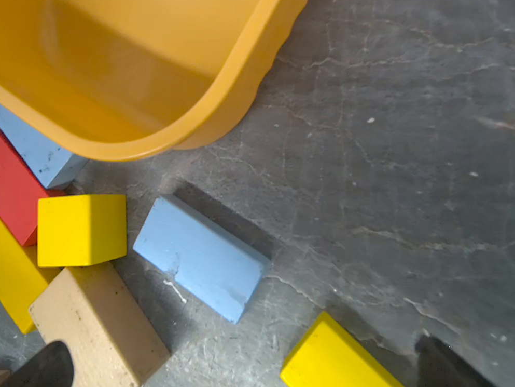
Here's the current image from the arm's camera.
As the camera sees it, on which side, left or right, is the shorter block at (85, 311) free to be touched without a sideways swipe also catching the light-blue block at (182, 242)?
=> left
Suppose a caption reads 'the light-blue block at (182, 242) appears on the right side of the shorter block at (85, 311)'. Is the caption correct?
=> yes
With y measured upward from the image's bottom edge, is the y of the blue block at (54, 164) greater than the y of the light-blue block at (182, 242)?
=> yes
